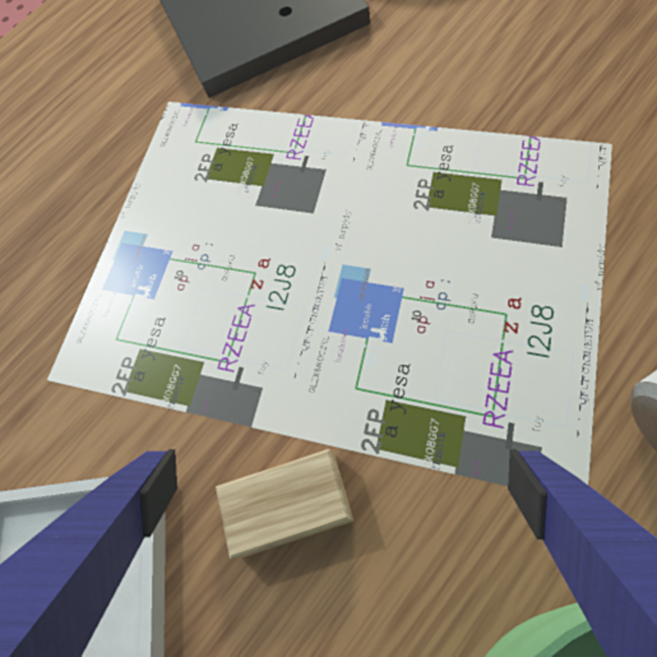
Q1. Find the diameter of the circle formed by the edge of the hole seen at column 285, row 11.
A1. 1.0 centimetres

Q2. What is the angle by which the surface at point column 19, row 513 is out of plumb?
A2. 90 degrees

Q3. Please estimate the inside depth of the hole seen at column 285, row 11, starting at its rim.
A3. 0.7 centimetres

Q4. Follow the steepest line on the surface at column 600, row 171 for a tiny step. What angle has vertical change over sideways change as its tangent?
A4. 0 degrees

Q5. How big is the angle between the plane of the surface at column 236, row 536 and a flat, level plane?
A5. 0 degrees

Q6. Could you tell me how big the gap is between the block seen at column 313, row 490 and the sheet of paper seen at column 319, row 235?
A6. 0.4 centimetres

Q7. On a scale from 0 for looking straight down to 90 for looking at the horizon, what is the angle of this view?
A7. 22 degrees

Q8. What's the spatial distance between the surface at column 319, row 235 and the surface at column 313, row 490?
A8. 15.1 centimetres

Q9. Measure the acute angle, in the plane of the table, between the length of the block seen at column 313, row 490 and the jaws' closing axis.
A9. 17 degrees

